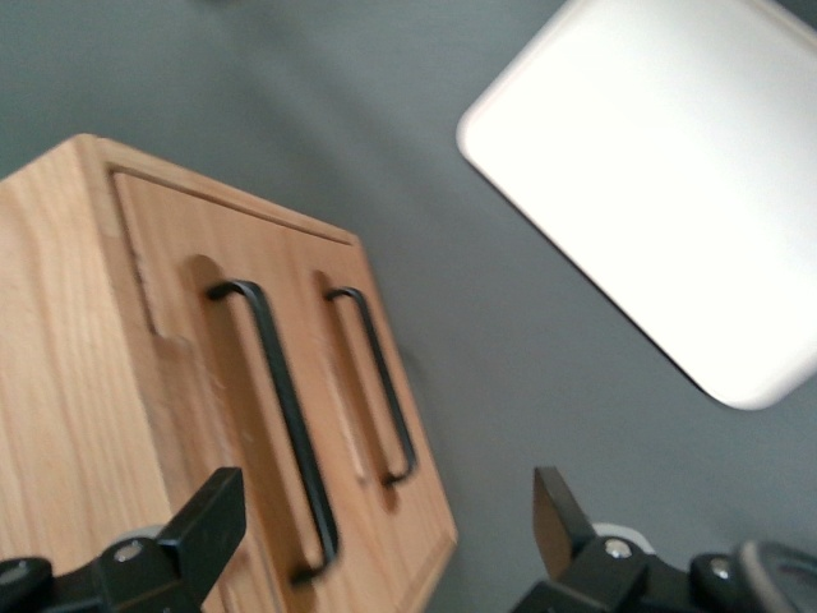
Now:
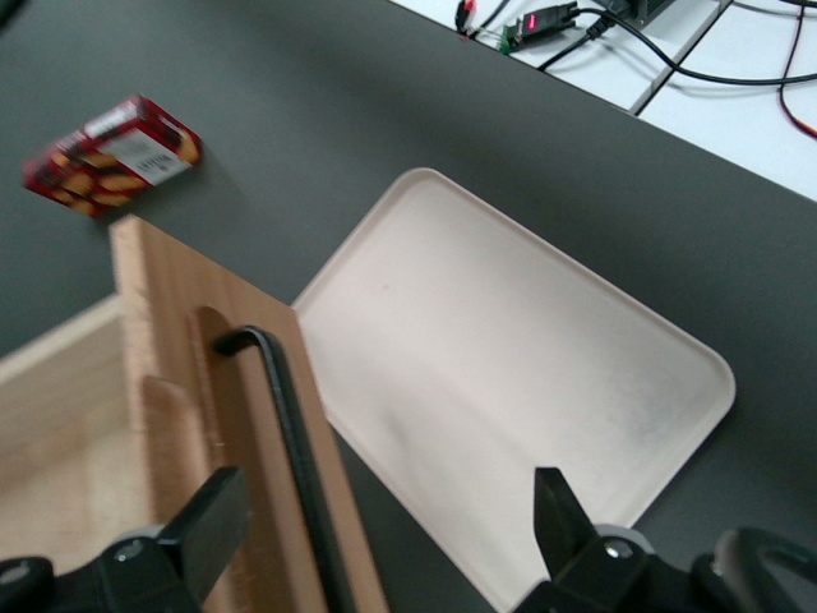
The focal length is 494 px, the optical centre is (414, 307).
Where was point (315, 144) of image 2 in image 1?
out of view
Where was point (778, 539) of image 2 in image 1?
on the gripper
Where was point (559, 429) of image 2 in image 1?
[799, 241]
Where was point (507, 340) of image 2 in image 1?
[752, 145]
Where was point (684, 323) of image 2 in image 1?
out of view
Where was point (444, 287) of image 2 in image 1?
[681, 81]
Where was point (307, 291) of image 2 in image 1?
[503, 74]
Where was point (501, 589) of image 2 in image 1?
[710, 382]
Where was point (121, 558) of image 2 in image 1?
on the gripper
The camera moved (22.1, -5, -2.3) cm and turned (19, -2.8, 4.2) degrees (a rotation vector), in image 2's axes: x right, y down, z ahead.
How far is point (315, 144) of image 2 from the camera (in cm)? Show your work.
Same point in image 1: out of view, so can't triangulate
Depth ~ 60.9 cm
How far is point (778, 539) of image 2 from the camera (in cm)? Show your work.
Same point in image 1: it moves with the camera, so can't triangulate
Depth ~ 9.4 cm
